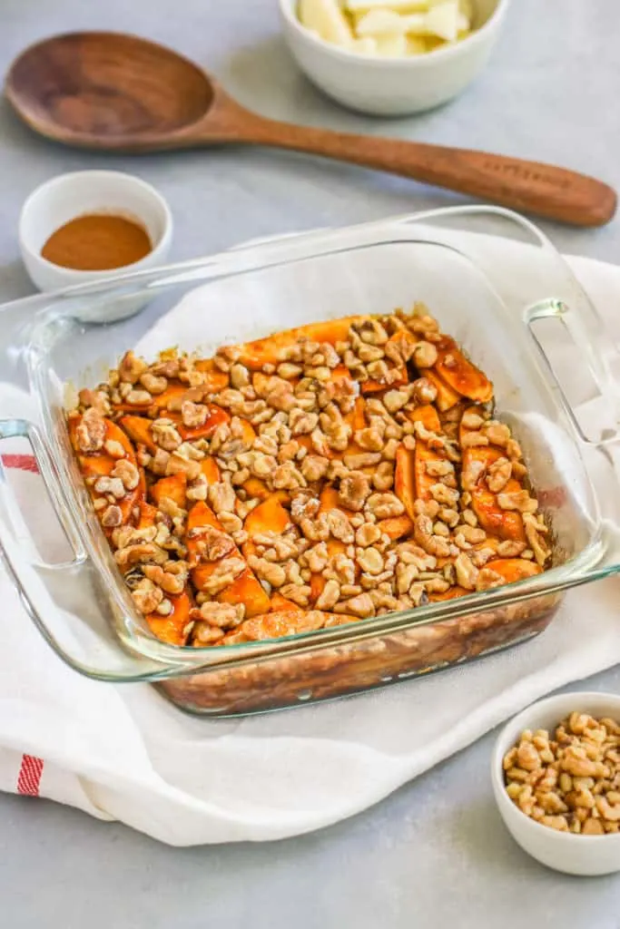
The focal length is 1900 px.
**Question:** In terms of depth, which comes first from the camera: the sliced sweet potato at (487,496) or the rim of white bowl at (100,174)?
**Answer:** sliced sweet potato

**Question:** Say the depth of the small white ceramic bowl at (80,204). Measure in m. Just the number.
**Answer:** 0.946

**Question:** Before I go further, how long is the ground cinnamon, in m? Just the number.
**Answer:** 0.053

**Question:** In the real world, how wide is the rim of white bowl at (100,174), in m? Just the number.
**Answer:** 0.075

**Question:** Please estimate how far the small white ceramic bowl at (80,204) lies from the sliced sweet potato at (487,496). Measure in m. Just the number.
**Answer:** 0.273

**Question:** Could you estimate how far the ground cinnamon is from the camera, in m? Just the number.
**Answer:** 0.941

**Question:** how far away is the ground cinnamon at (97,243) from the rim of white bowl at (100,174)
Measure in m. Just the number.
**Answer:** 0.034

